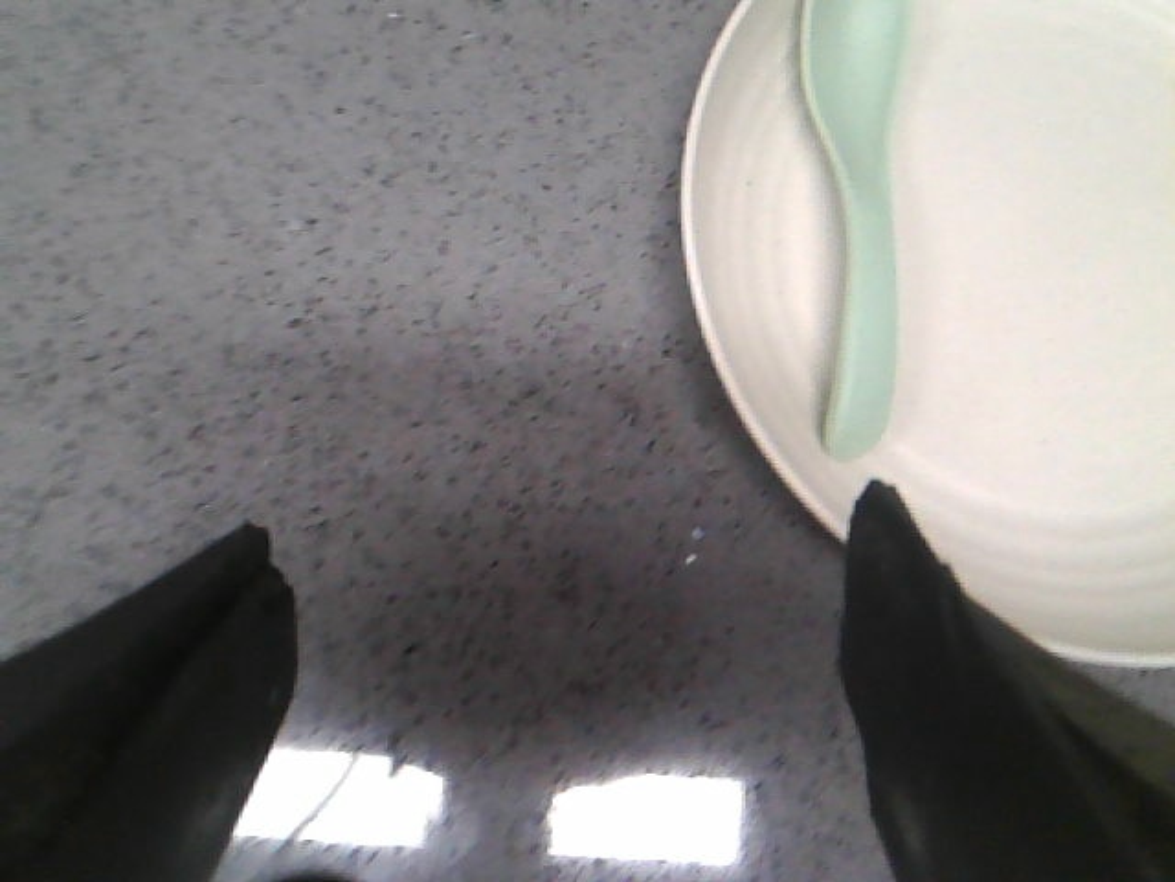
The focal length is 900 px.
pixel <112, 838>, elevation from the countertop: 0.16 m.
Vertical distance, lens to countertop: 0.24 m.
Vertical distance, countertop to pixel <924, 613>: 0.15 m.
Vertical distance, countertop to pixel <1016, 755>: 0.16 m.
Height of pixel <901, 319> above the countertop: 0.00 m.
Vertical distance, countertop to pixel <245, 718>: 0.14 m.
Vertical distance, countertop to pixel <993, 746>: 0.16 m.
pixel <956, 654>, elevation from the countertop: 0.16 m.
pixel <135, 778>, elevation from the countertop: 0.16 m.
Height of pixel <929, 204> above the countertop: 0.00 m.
